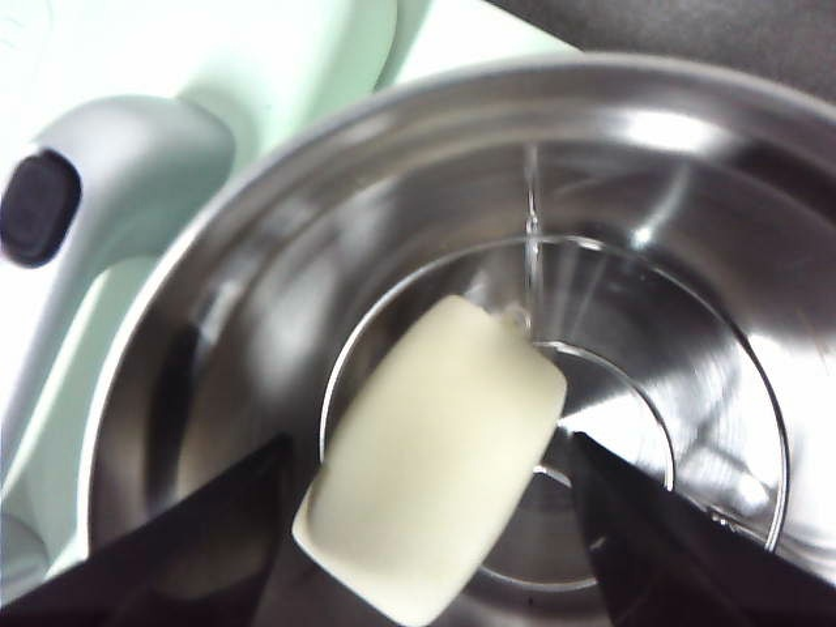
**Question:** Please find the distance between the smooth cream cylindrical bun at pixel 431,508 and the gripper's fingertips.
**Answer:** Estimated at 0.7 inches.

